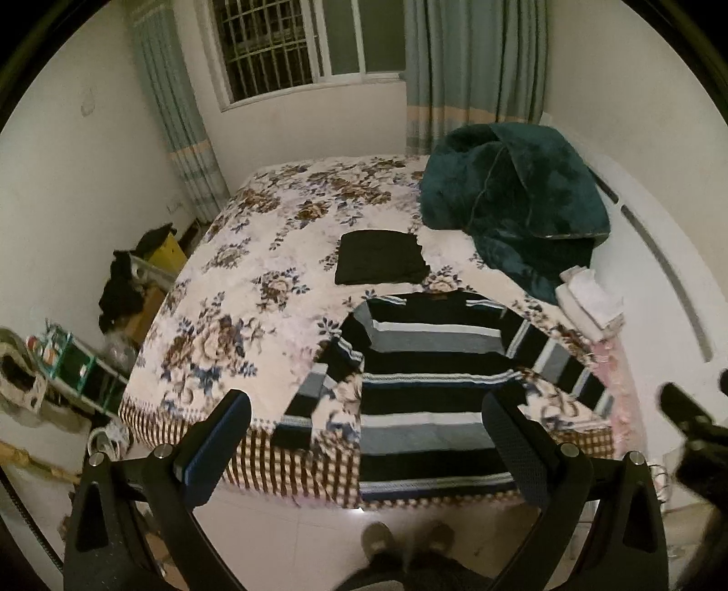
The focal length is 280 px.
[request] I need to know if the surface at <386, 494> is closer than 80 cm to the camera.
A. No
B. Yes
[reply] B
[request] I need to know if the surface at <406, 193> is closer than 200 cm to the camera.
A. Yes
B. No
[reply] A
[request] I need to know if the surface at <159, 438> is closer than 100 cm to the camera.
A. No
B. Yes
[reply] B
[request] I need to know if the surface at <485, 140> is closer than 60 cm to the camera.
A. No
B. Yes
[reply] A
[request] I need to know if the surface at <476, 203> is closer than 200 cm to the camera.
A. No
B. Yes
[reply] B
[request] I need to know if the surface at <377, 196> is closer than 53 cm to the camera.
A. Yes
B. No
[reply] B
